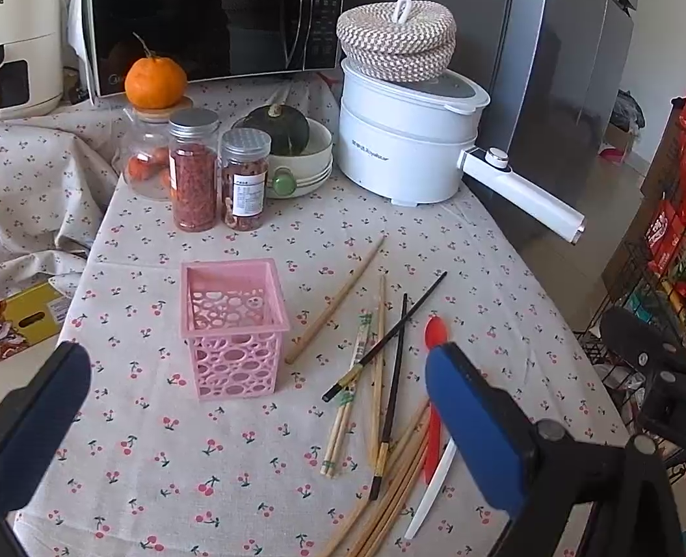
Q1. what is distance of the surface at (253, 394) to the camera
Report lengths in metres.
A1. Approximately 0.332 metres.

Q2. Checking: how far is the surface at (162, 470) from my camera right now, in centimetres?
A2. Approximately 26.6 centimetres.

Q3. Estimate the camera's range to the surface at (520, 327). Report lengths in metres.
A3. Approximately 0.458 metres.

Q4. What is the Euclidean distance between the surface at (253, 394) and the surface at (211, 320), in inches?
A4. Approximately 2.9 inches.

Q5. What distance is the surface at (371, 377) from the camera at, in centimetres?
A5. Approximately 37.5 centimetres.

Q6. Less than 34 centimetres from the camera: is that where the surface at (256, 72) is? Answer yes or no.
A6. No.

